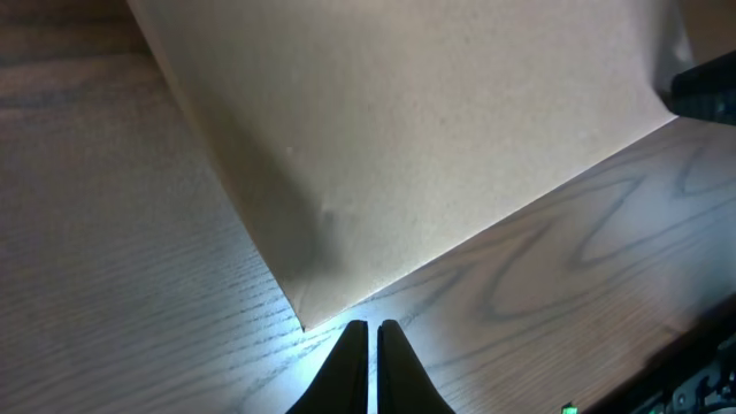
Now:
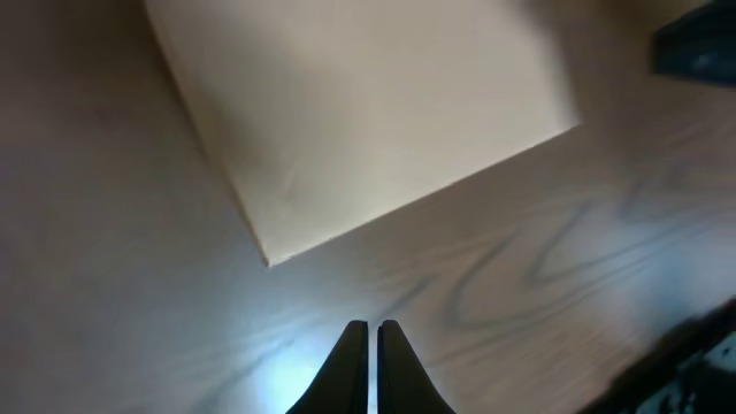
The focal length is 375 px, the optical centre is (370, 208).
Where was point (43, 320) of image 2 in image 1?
[41, 344]
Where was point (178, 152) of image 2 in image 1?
[175, 143]
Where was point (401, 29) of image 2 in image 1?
out of view
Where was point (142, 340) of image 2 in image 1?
[154, 357]
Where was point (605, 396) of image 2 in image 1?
[639, 375]
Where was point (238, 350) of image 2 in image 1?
[260, 359]
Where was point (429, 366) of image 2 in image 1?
[463, 359]
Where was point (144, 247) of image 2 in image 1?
[146, 257]
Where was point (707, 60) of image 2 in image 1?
moved
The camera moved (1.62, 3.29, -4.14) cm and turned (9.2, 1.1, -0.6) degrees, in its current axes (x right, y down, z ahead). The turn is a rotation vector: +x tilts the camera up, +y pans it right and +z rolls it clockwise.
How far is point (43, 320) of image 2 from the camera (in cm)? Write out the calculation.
Match in image 1: (41, 344)
Lens distortion: small
Without the rotation = (41, 344) rotated by (-9.2, -1.1, 0.6) degrees = (0, 416)
Shift in y = 416 - 320 = 96 px
Pixels from centre = 416 - 208 = 208 px
Depth = (focal length · move down - pixels from centre · move ahead) / shift = (375 · 3.29 - 208 · (-4.14)) / 96 = (1233.75 - (-861.12)) / 96 = 2094.87 / 96 = 21.8 cm
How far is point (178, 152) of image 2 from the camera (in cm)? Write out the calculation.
Match in image 1: (175, 143)
Lens distortion: small
Without the rotation = (175, 143) rotated by (-9.2, -1.1, 0.6) degrees = (169, 201)
Shift in y = 201 - 152 = 49 px
Pixels from centre = 201 - 208 = -7 px
Depth = (focal length · move down - pixels from centre · move ahead) / shift = (375 · 3.29 - (-7) · (-4.14)) / 49 = (1233.75 - 28.98) / 49 = 1204.77 / 49 = 24.6 cm
